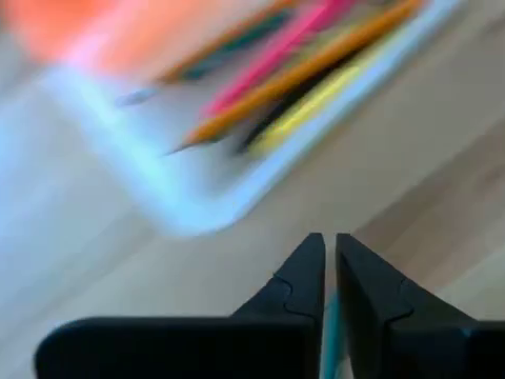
Teleop check — nudging the hand 60 mm forward, would it still be short of the pink marker at (x=278, y=47)?
yes
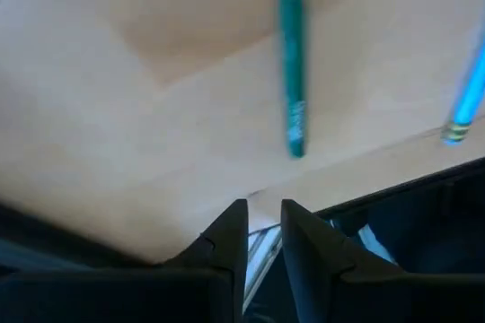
Teleop check — nudging the hand 60 mm forward, would it still be short of the light blue pencil at (x=478, y=73)?
no
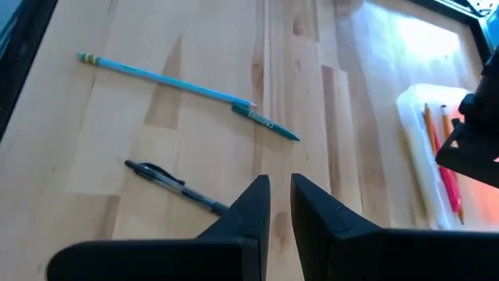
Teleop check — nudging the hand 110 mm forward, would it still be short of the teal pencil at (x=187, y=85)?
yes
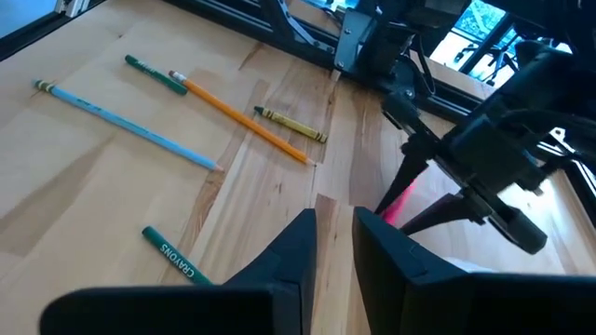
Teleop check — nudging the hand 500 mm forward, would it still be short of the orange pencil at (x=241, y=118)?
no
